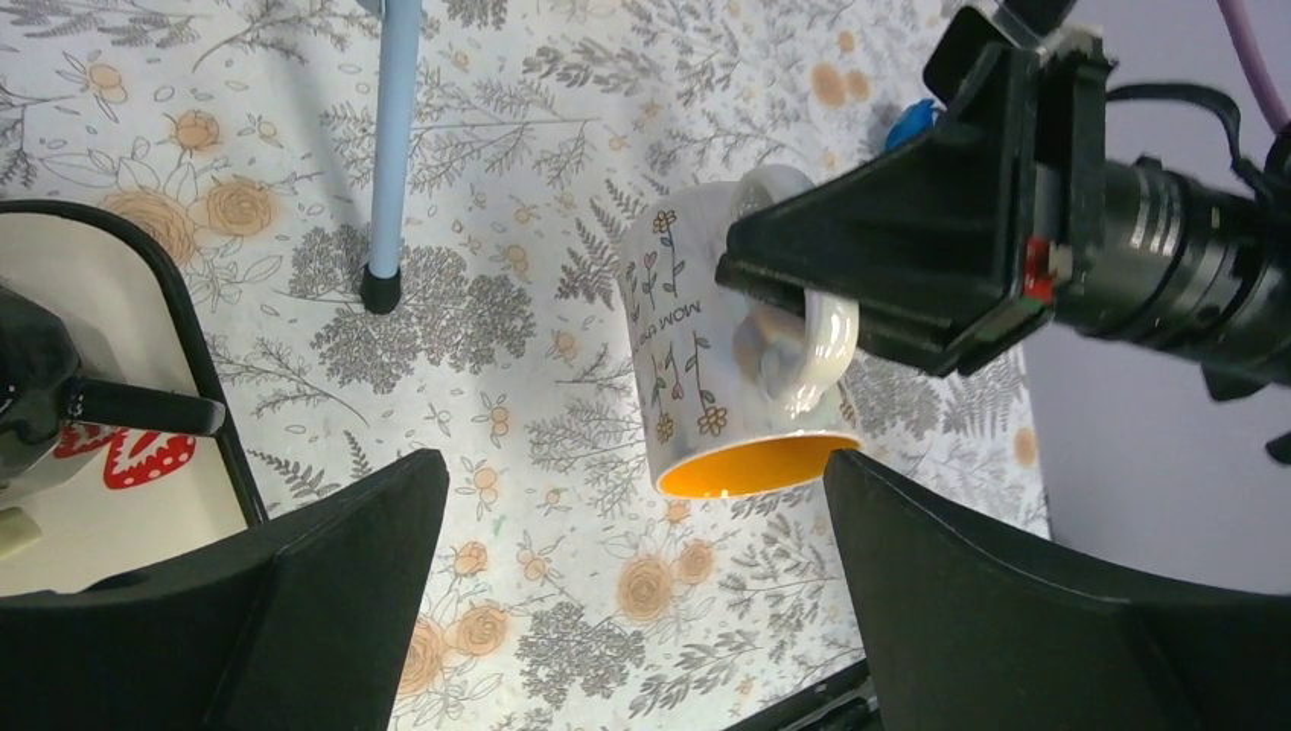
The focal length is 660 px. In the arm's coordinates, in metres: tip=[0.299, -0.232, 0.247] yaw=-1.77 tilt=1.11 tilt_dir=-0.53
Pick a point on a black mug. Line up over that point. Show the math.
Black mug: pixel (51, 396)
Where the gripper would land: (401, 457)
Gap right in the picture ≈ -0.126 m
Gap up in the picture ≈ 0.017 m
Picture right, in the arm's axes = (cos(yaw), sin(yaw)) = (cos(-1.77), sin(-1.77)) = (-0.198, -0.980)
Picture up, in the arm's axes = (-sin(yaw), cos(yaw)) = (0.980, -0.198)
Move = gap right · picture right + gap up · picture up = -0.126 · (-0.198, -0.980) + 0.017 · (0.980, -0.198) = (0.042, 0.120) m
New position = tip + move = (0.299, -0.232) + (0.042, 0.120) = (0.341, -0.112) m
Distance to move = √(0.042² + 0.120²) = 0.127 m
Already lined up (within 0.02 m)? 0.127 ≥ 0.02, so no
